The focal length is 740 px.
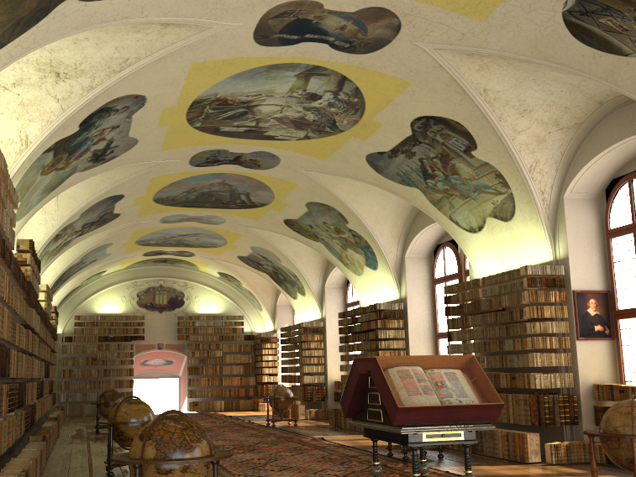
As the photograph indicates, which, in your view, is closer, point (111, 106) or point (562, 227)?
point (111, 106)

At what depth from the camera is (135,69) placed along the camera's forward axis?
1222cm

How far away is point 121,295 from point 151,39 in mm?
27453

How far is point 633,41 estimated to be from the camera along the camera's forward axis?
11043mm

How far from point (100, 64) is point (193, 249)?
22.1m

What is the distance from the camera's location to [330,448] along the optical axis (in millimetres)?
17588

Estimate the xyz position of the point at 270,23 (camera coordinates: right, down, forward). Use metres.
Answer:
(-0.78, -3.50, 12.13)

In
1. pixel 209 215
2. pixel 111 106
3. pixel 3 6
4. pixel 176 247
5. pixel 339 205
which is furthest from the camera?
pixel 176 247

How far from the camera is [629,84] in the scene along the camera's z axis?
11.8 metres

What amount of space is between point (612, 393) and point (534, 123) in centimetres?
534

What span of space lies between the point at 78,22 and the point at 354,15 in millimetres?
4629

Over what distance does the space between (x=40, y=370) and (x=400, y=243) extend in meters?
11.1

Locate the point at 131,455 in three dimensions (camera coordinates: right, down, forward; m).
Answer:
(-1.92, 2.23, 7.55)

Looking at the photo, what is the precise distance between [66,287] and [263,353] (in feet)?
32.8

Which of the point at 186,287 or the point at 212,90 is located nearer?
the point at 212,90

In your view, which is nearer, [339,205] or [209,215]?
[339,205]

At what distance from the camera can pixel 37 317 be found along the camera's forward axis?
18.4 m

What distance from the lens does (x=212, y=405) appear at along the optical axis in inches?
1441

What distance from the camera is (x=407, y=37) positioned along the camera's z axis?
12740mm

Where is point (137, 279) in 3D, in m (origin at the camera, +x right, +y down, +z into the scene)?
(-9.26, 2.09, 37.76)

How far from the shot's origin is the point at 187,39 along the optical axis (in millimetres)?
11957

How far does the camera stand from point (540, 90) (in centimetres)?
1385

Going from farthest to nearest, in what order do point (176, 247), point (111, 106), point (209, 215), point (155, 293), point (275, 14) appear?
point (155, 293), point (176, 247), point (209, 215), point (111, 106), point (275, 14)
